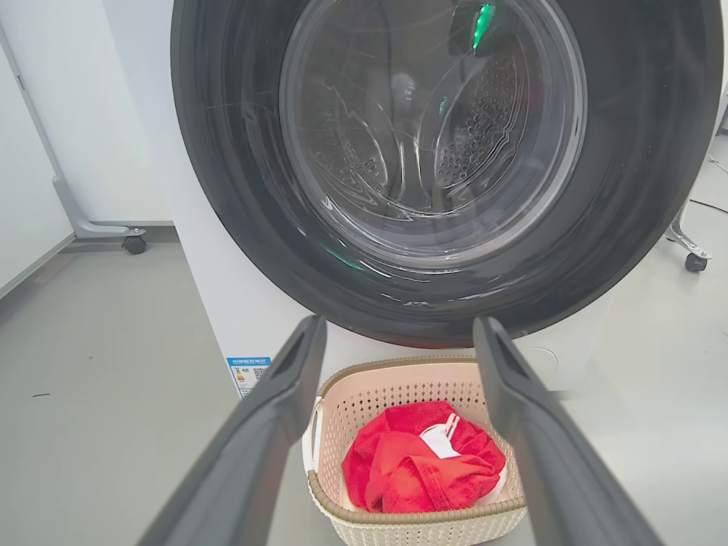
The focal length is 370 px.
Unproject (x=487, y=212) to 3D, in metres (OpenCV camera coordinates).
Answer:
(0.153, -0.074, 0.449)

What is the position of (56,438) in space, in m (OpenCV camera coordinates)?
(-0.483, 0.261, 0.626)

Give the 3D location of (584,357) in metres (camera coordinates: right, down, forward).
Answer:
(0.348, 0.136, 0.558)

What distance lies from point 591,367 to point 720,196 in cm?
149.6

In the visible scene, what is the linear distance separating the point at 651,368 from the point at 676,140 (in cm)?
59.3

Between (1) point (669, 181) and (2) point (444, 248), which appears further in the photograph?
(2) point (444, 248)

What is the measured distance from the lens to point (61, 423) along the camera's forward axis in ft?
2.128

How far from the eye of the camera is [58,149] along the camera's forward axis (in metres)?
0.963

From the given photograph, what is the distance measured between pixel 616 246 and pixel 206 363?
705 millimetres

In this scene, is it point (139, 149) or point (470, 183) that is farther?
point (139, 149)

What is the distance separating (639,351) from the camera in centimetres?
70.9

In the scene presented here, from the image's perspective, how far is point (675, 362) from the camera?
679 millimetres

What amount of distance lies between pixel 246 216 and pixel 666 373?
79.1 cm

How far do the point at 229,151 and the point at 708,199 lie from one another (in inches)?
77.19

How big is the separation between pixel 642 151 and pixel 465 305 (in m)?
0.234

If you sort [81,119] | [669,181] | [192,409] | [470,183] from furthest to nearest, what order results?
[81,119] → [192,409] → [470,183] → [669,181]

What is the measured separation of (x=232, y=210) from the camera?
0.415 m

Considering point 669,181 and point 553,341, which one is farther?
point 553,341

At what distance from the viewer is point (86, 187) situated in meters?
1.015

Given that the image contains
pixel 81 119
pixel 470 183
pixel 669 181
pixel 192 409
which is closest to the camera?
pixel 669 181

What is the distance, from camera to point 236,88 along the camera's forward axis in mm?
363

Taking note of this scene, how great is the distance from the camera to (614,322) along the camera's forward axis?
788mm

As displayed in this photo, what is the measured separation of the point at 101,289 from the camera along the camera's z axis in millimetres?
970
